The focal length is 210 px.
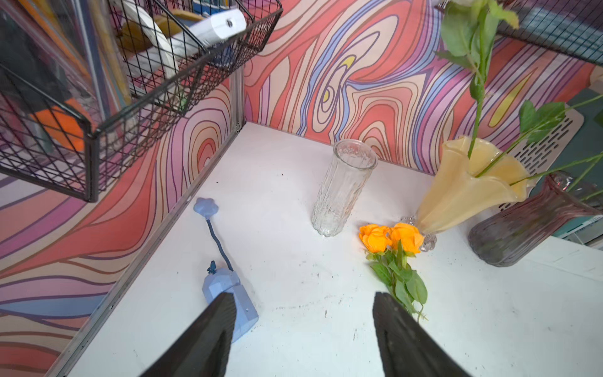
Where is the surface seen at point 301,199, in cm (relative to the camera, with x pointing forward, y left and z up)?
(52.5, 0.3, -3.2)

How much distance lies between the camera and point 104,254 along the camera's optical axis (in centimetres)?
34.3

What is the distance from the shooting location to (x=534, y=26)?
1.055ft

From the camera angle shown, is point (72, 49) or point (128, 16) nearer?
point (72, 49)

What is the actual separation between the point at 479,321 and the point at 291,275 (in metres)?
0.37

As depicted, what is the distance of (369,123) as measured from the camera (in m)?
0.67

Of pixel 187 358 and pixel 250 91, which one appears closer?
pixel 187 358

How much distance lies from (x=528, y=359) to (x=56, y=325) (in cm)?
75.8

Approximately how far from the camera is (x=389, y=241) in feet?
1.45

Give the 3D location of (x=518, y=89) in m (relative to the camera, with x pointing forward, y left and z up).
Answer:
(0.544, -0.561, 0.233)

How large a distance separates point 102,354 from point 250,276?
213mm

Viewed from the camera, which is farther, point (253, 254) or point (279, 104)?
point (279, 104)

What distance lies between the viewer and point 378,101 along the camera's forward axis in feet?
2.04

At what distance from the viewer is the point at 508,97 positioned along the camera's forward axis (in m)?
0.56

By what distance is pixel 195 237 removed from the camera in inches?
16.34

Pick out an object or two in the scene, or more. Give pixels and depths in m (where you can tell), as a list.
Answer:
- creamy yellow ruffled-rim vase [463, 189]: 0.352 m
- smoky purple ribbed glass vase [522, 225]
- clear textured glass cylinder vase [346, 186]

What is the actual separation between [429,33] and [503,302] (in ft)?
1.92

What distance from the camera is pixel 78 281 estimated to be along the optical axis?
30.9cm
